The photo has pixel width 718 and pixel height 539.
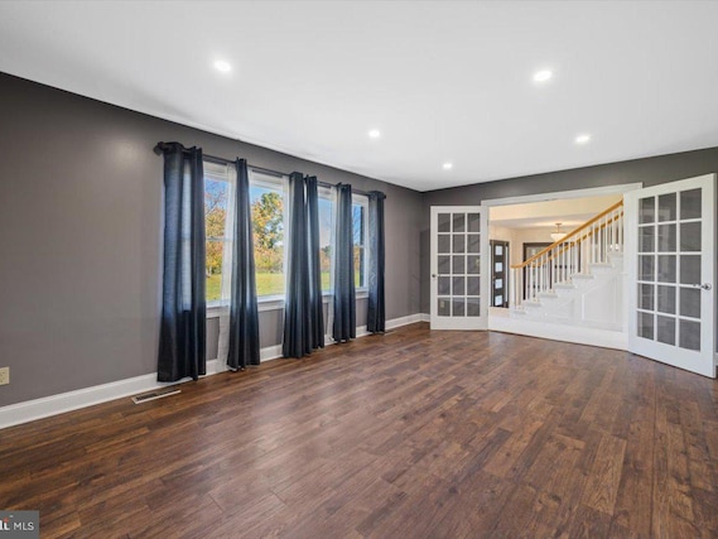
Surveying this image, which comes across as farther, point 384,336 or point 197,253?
point 384,336

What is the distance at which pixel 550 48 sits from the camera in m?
2.10

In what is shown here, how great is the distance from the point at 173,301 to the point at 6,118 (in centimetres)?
176

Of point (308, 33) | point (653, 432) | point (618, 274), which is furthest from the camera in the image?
point (618, 274)

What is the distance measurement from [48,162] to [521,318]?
7300mm

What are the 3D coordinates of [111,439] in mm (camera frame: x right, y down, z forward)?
(-1665, 1147, 2216)

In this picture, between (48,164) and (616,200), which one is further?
(616,200)

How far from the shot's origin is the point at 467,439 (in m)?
2.23

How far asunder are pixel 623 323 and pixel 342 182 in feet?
17.6

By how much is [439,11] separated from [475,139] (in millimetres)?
2081

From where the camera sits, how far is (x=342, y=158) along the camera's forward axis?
14.3ft

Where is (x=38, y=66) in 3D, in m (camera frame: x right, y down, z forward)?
(-2.24, -1.42, 2.29)

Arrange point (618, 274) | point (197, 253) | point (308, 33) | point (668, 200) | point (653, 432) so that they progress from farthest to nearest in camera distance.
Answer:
point (618, 274) → point (668, 200) → point (197, 253) → point (653, 432) → point (308, 33)

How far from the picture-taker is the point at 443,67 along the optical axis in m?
2.32

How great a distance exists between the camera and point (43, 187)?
2.51m

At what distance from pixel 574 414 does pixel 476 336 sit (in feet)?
8.61

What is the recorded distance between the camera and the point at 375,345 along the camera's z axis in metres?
4.66

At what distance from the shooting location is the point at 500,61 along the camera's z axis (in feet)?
7.35

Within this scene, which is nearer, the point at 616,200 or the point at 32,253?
the point at 32,253

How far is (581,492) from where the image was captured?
173 cm

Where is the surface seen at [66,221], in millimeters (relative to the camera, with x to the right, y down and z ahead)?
(-2321, -379, 2606)

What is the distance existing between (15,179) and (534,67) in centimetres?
380

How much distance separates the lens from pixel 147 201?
9.93 ft
